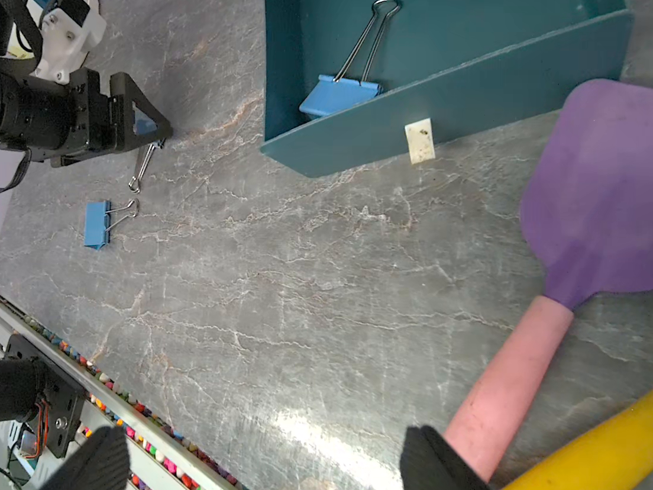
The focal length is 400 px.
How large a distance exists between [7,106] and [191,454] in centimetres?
29.4

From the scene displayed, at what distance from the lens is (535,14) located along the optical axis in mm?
253

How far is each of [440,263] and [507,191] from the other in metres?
0.05

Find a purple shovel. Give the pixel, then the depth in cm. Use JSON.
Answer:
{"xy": [649, 189], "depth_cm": 20.6}

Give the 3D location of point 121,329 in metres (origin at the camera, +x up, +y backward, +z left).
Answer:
(-0.080, -0.378, 0.209)

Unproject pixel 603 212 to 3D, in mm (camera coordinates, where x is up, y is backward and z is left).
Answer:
(15, -214, -129)

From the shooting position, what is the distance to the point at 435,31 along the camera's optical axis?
0.916 ft

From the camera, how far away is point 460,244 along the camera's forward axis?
0.25 meters

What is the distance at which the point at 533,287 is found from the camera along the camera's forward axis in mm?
233

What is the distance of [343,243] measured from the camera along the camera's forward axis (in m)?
0.28

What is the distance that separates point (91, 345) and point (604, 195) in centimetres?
44.2

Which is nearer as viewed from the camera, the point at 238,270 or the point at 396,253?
the point at 396,253

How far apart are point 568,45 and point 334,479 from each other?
0.25 m

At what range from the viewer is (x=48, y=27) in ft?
1.06

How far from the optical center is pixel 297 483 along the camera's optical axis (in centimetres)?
27.1

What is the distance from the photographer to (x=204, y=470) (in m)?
0.31

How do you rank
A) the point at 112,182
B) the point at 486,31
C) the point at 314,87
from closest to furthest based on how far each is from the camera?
the point at 486,31, the point at 314,87, the point at 112,182

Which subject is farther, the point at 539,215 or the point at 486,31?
the point at 486,31
